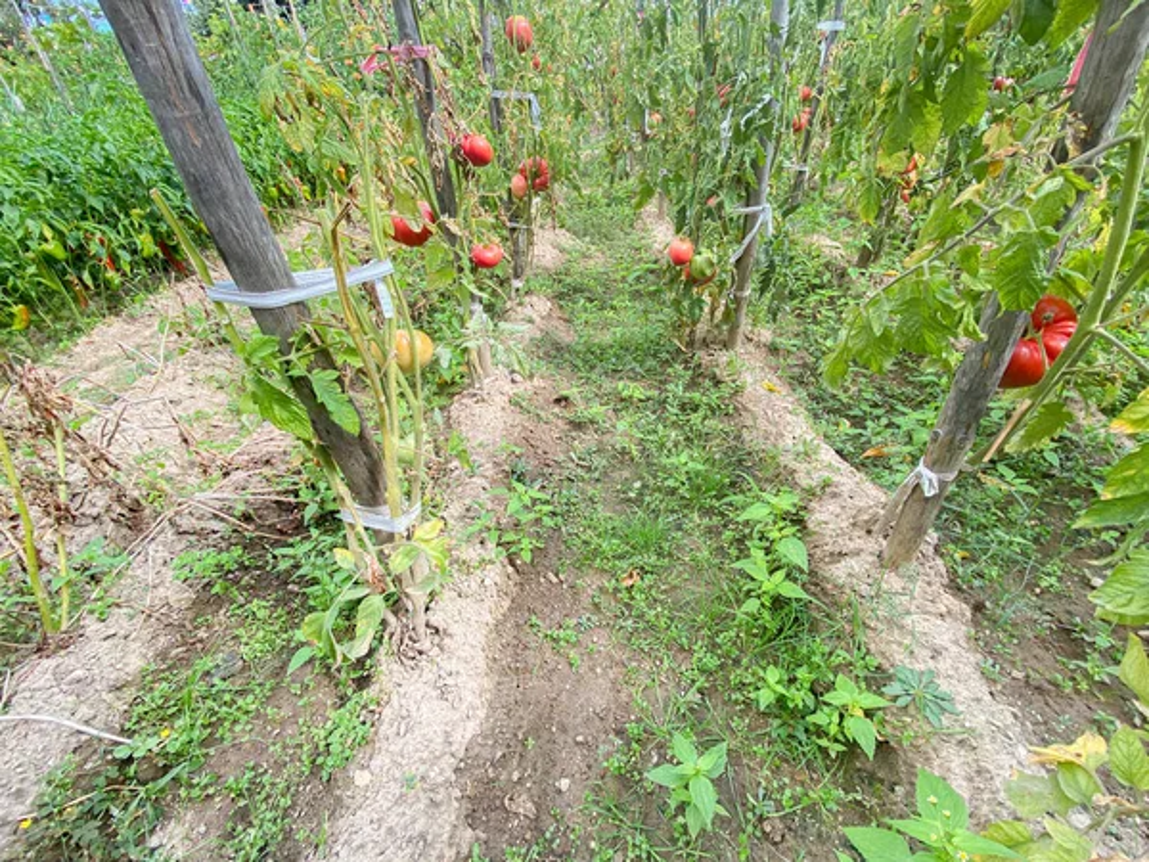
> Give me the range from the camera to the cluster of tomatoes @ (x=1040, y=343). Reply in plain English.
It's about 78.5 cm away.
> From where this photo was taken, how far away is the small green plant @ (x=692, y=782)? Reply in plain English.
Looks like 81.1 cm.
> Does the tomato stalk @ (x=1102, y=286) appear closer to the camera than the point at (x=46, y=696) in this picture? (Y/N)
Y
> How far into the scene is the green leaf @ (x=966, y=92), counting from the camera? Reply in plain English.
Depth: 66.0 cm.
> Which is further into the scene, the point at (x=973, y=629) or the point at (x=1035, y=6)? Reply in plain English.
The point at (x=973, y=629) is more distant.
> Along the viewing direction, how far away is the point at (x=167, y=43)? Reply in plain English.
Its depth is about 60.9 cm.
